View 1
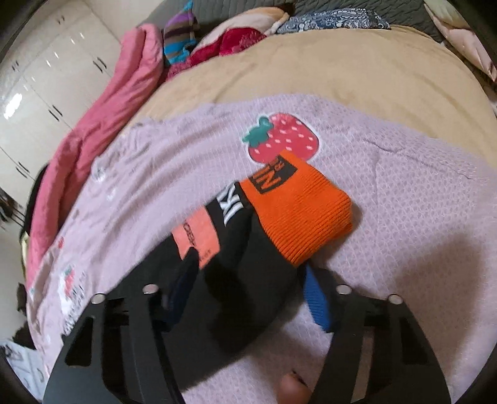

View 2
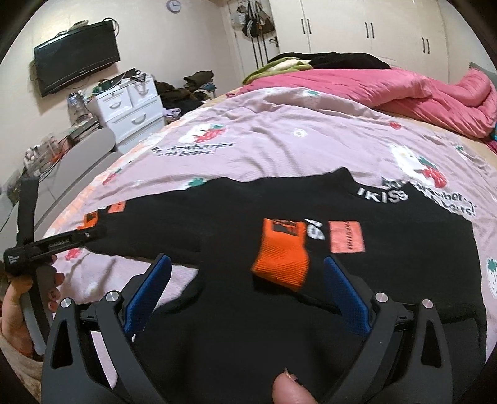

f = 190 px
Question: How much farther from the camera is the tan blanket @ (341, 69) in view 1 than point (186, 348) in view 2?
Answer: 61 mm

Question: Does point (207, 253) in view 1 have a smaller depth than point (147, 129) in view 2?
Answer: yes

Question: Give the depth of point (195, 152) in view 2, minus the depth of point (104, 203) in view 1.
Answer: 151 mm

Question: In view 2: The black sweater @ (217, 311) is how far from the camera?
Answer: about 163 mm

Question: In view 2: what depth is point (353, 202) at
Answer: about 243 mm

